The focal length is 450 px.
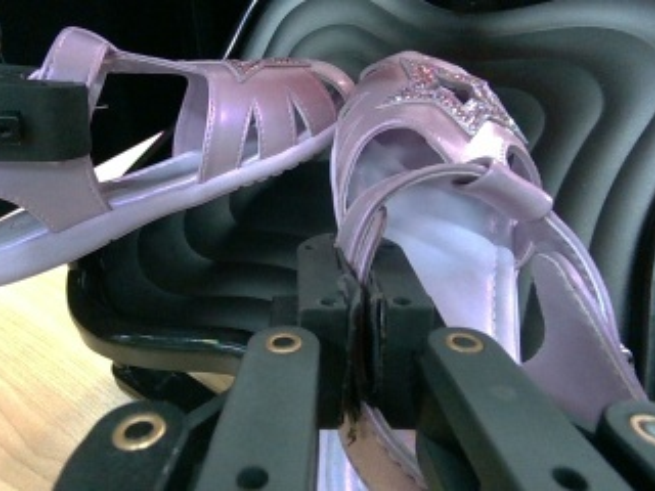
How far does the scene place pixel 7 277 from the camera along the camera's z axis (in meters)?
0.159

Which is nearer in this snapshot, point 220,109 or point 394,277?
point 394,277

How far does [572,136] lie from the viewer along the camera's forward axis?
21.7cm

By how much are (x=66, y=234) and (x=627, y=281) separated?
0.725 feet

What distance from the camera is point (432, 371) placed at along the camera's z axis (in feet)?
0.228

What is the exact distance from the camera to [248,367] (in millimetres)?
66

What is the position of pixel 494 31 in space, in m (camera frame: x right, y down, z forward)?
(0.093, -0.120, 0.251)

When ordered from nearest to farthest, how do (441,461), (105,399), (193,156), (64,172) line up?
(441,461) → (64,172) → (193,156) → (105,399)

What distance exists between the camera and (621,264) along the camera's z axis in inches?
7.48

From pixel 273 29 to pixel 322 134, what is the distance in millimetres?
153

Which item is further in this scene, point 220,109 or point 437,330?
point 220,109

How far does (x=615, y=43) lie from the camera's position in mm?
230

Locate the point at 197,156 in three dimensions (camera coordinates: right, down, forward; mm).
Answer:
(-51, -35, 172)

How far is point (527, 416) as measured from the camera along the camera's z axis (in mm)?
57

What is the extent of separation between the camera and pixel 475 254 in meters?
0.141

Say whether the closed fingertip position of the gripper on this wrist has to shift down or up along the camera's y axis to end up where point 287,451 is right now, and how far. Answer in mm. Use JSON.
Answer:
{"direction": "down", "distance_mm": 17}

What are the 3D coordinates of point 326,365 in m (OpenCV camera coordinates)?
(0.000, 0.021, 0.080)

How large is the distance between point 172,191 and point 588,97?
0.202m

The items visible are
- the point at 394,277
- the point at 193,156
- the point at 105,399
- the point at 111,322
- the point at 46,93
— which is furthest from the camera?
the point at 105,399

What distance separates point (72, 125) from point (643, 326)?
215 mm

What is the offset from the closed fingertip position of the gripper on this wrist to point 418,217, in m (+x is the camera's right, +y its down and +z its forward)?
(0.025, -0.015, 0.032)

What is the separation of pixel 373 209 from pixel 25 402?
302mm

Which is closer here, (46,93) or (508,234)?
(46,93)

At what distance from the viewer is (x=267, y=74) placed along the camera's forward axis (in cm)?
17.3

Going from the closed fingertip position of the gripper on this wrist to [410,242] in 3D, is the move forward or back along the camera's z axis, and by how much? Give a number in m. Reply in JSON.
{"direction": "forward", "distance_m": 0.031}

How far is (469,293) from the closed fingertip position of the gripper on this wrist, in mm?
45
